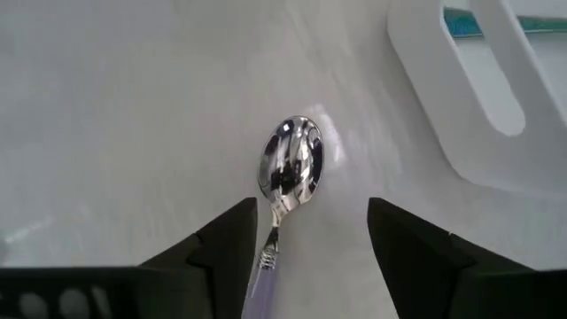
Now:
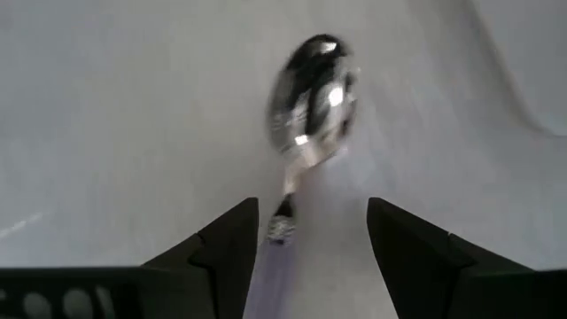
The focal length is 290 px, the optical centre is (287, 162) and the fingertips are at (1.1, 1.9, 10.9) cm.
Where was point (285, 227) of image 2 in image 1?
[272, 256]
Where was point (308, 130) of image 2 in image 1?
[288, 188]
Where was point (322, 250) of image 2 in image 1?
[303, 272]
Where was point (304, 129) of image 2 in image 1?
[285, 187]
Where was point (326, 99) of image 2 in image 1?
[301, 163]
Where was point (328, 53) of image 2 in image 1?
[303, 130]
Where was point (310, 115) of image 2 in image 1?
[289, 174]
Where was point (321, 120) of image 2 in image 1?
[297, 182]
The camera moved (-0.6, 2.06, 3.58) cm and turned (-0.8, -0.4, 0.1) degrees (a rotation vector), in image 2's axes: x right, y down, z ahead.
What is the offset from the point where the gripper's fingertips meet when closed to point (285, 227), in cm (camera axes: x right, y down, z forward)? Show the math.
In image 1: (272, 256)
Lens distortion: small
Without the rotation = (272, 256) rotated by (0.8, 0.4, -0.1) degrees = (274, 252)
Parallax in y = 252 − 227 = 25 px
Pixels from centre = 252 − 162 = 90 px
Depth = (focal length × move down − pixels from centre × move ahead) / parallax = (290 × 2.06 − 90 × 3.58) / 25 = (597.4 − 322.2) / 25 = 275.2 / 25 = 11.0 cm
Right of the camera = (x − centre x) × depth / focal length = (285 − 287) × 11.0 / 290 = -0.1 cm
Down from the camera = (y − centre y) × depth / focal length = (227 − 162) × 11.0 / 290 = 2.5 cm
Offset = (right, down, depth) − fingertips = (-0.1, 2.5, 11.0) − (1.1, 1.9, 10.9) = (-1.2, 0.6, 0.1) cm
Between the fingers? yes
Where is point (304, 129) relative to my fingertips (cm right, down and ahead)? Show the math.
In image 1: (285, 187)
Lens distortion: small
Without the rotation = (285, 187) rotated by (0.8, 0.4, -0.1) degrees = (287, 183)
Parallax in y = 183 − 129 = 54 px
Pixels from centre = 183 − 162 = 21 px
Depth = (focal length × move down − pixels from centre × move ahead) / parallax = (290 × 2.06 − 21 × 3.58) / 54 = (597.4 − 75.18) / 54 = 522.22 / 54 = 9.7 cm
Right of the camera = (x − centre x) × depth / focal length = (304 − 287) × 9.7 / 290 = 0.6 cm
Down from the camera = (y − centre y) × depth / focal length = (129 − 162) × 9.7 / 290 = -1.1 cm
Offset = (right, down, depth) − fingertips = (0.6, -1.1, 9.7) − (1.1, 1.9, 10.9) = (-0.5, -3.0, -1.2) cm
Between the fingers? no
